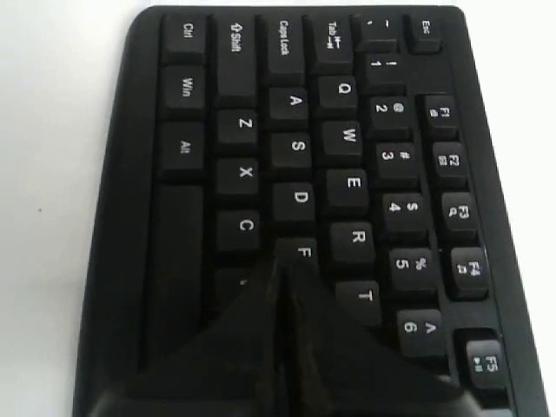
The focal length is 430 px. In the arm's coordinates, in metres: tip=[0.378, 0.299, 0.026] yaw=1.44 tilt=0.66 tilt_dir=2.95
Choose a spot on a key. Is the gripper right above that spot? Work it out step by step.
Key: pixel (236, 62)
Spot straight below the gripper: (278, 312)
Gap right in the picture ≈ -0.017 m
Gap up in the picture ≈ 0.092 m
Picture right, in the arm's axes = (cos(yaw), sin(yaw)) = (cos(1.44), sin(1.44)) = (0.130, 0.991)
Picture up, in the arm's axes = (-sin(yaw), cos(yaw)) = (-0.991, 0.130)
Move = gap right × picture right + gap up × picture up = -0.017 × (0.130, 0.991) + 0.092 × (-0.991, 0.130) = (-0.093, -0.005) m
Target = tip + move = (0.378, 0.299) + (-0.093, -0.005) = (0.285, 0.294) m
Length of the move = √((-0.093)² + (-0.005)²) = 0.093 m
Lined up (within 0.02 m)? 0.093 ≥ 0.02, so no
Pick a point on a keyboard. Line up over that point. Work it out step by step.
Keyboard: pixel (315, 135)
Spot straight below the gripper: (278, 312)
Gap right in the picture ≈ 0.013 m
Gap up in the picture ≈ 0.063 m
Picture right, in the arm's axes = (cos(yaw), sin(yaw)) = (cos(1.44), sin(1.44)) = (0.130, 0.991)
Picture up, in the arm's axes = (-sin(yaw), cos(yaw)) = (-0.991, 0.130)
Move = gap right × picture right + gap up × picture up = 0.013 × (0.130, 0.991) + 0.063 × (-0.991, 0.130) = (-0.061, 0.021) m
Target = tip + move = (0.378, 0.299) + (-0.061, 0.021) = (0.317, 0.320) m
Length of the move = √((-0.061)² + 0.021²) = 0.065 m
Already lined up (within 0.02 m)? 0.065 ≥ 0.02, so no
